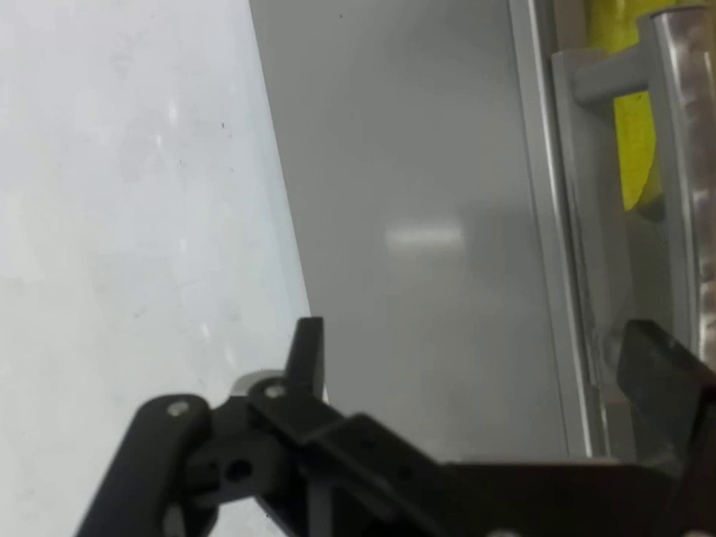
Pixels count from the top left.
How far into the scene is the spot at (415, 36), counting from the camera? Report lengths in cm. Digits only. 25.7
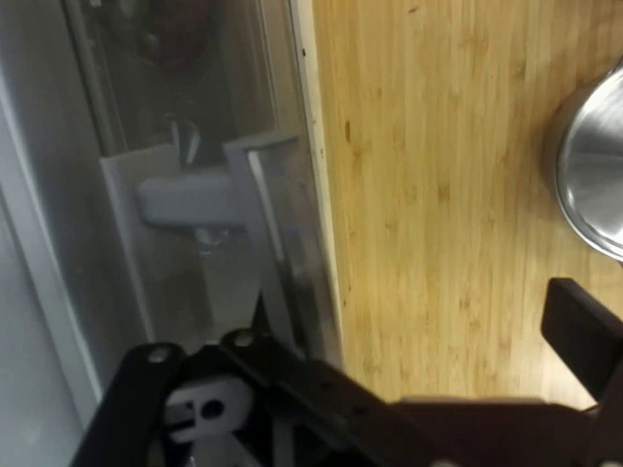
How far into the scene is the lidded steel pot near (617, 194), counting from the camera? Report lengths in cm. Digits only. 26.3
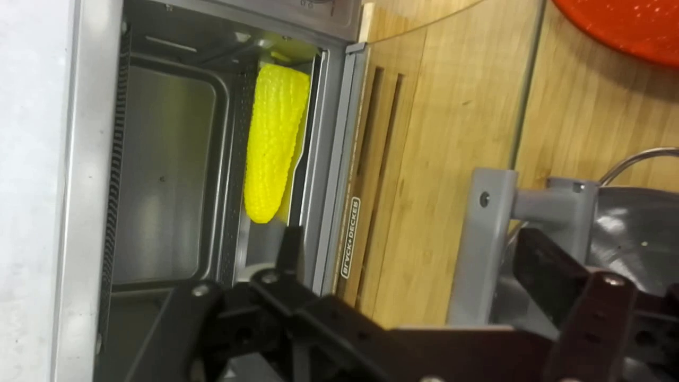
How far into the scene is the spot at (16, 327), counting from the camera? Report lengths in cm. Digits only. 46.9
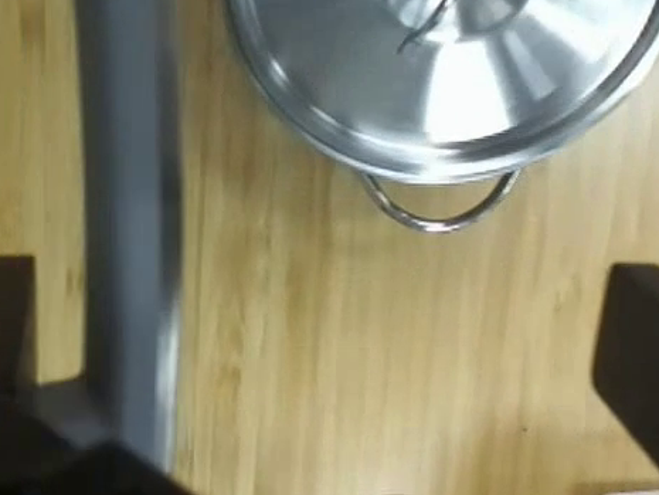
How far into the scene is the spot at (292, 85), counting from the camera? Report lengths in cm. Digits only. 28.5
